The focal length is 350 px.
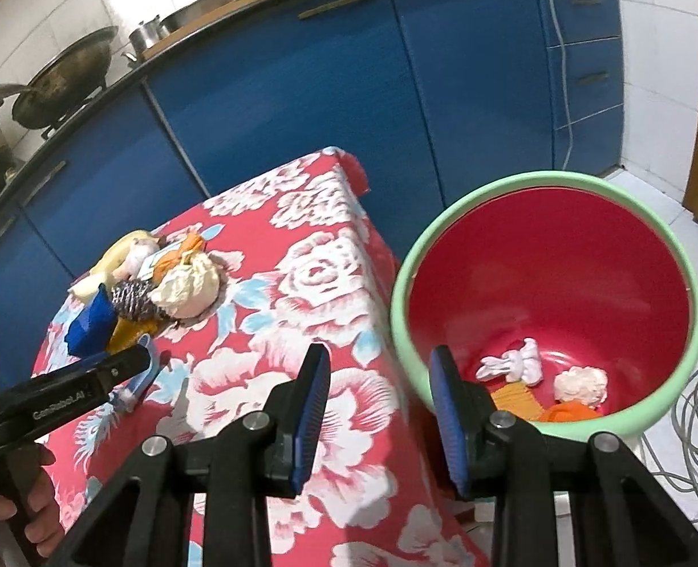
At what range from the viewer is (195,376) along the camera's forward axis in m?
0.251

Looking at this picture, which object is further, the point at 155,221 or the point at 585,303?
the point at 155,221

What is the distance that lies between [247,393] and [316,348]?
0.432 ft

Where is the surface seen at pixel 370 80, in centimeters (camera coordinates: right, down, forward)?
(3.4, -38.4, 58.2)

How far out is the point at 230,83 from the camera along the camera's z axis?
0.515m

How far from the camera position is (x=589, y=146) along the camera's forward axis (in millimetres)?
843

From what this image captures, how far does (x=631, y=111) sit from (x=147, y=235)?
135.8 cm

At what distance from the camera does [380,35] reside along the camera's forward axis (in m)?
0.529

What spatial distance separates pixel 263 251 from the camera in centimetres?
33.6

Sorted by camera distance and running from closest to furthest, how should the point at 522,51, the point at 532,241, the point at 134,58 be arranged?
the point at 532,241, the point at 522,51, the point at 134,58

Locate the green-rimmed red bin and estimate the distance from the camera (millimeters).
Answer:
(544, 181), 281 millimeters

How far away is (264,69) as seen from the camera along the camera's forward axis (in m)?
0.518

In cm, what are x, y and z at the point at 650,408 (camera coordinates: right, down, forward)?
(15.8, 7.1, 12.6)

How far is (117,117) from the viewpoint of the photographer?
47.6 centimetres

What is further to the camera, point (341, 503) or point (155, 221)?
point (155, 221)

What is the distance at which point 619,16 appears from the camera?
56.8 centimetres

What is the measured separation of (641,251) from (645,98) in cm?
97.9

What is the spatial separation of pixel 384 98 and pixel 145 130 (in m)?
0.460
